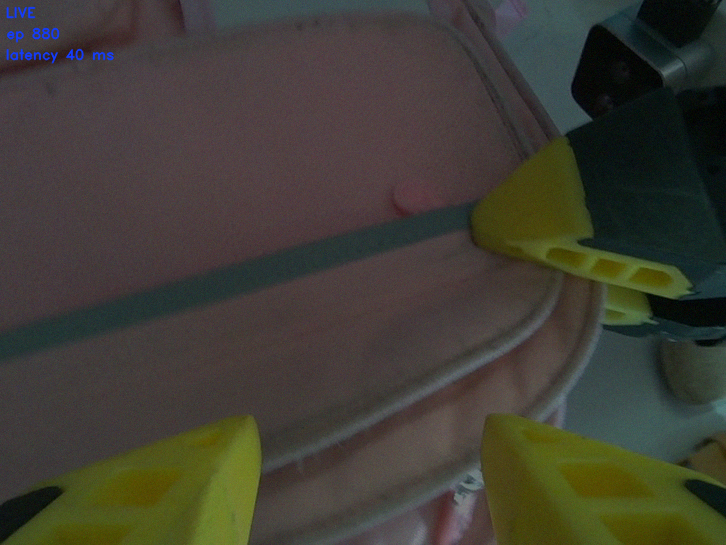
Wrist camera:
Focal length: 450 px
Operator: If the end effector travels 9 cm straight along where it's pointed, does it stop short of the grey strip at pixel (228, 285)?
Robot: no
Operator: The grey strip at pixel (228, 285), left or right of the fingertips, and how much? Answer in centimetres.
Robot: 4.3 left
